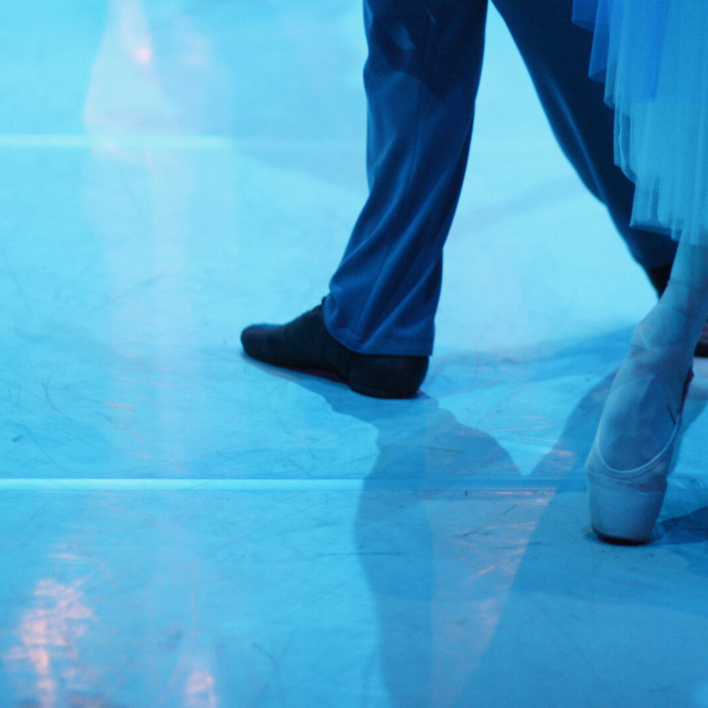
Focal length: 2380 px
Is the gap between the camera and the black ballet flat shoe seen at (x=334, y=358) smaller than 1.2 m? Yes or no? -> No.
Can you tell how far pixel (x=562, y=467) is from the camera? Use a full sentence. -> The camera depth at pixel (x=562, y=467) is 2.34 m.
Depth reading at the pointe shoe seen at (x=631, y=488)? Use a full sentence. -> Measured from the camera, the pointe shoe seen at (x=631, y=488) is 2.20 m away.
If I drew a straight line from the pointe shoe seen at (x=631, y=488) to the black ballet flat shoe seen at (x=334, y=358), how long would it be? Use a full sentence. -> The direct distance between the pointe shoe seen at (x=631, y=488) and the black ballet flat shoe seen at (x=334, y=358) works out to 0.41 m.
